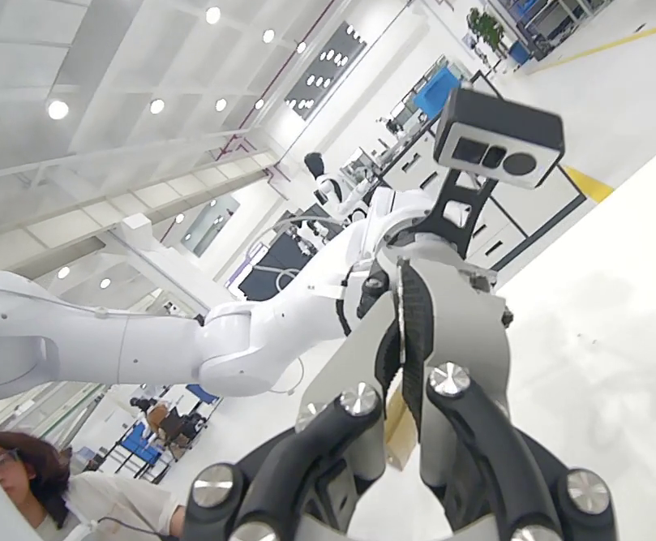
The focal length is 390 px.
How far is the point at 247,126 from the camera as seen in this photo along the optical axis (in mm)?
6588

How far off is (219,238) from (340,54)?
3431 mm

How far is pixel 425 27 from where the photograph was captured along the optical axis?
226.20 inches

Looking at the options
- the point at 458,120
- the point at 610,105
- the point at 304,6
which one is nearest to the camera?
the point at 458,120

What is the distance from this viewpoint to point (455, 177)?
25.6 centimetres

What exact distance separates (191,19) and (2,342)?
195.32 inches

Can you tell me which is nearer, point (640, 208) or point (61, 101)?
point (640, 208)

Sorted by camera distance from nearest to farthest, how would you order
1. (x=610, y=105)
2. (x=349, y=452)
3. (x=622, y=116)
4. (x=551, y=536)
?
(x=551, y=536), (x=349, y=452), (x=622, y=116), (x=610, y=105)

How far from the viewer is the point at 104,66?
4034 millimetres

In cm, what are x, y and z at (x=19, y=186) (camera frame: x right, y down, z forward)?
(-313.5, -86.4, 422.4)

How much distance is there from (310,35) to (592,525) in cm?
715.4

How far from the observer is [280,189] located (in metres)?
6.460

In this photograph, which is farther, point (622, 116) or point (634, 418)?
point (622, 116)

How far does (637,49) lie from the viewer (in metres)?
2.924

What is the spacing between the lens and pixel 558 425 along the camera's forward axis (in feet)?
1.009

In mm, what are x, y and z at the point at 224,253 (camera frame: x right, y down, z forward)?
(-1565, -282, 6254)

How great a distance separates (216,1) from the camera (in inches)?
177.14

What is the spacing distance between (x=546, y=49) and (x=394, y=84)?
7.134 ft

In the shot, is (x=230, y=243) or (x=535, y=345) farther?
(x=230, y=243)

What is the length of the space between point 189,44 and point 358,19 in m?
2.779

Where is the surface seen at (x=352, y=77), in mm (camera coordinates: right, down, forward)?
(397, -2999, 6075)

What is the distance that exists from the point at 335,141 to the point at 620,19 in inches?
156.53

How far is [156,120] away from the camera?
5254 millimetres
